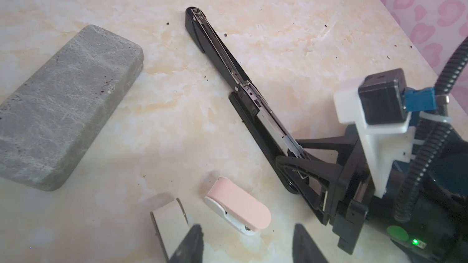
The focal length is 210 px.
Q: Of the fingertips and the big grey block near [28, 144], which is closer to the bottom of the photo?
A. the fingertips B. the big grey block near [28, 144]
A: A
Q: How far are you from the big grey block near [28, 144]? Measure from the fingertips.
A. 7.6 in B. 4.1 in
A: A
